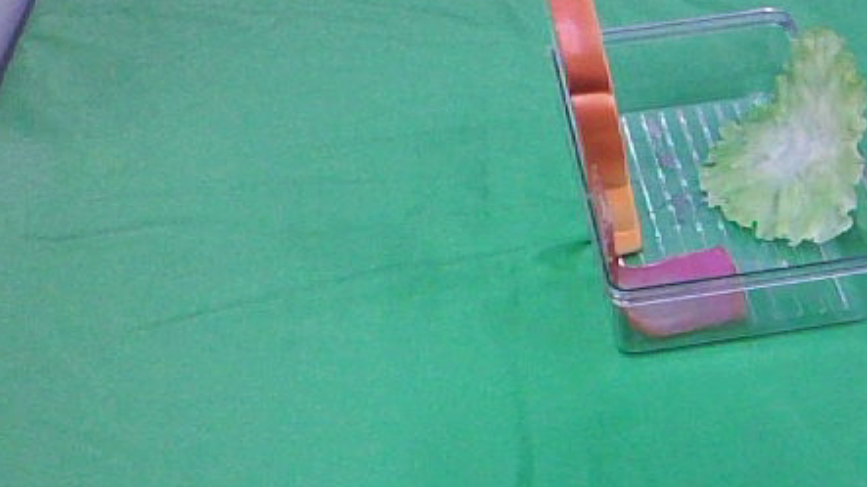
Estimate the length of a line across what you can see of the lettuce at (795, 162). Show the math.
Real size ~ 8.9 cm
Edges: (750, 228), (859, 73)
Size in pixels = sqrt((859 - 750)**2 + (228 - 73)**2) = 189 px
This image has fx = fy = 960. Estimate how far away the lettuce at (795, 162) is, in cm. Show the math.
Distance = focal length * real size / size in pixels = 960 * 8.9 / 189 = 45.2 cm
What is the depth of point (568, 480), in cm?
40.6
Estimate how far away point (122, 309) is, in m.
0.475
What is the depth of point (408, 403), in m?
0.433
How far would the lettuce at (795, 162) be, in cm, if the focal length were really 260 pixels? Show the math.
Distance = focal length * real size / size in pixels = 260 * 8.9 / 189 = 12.2 cm
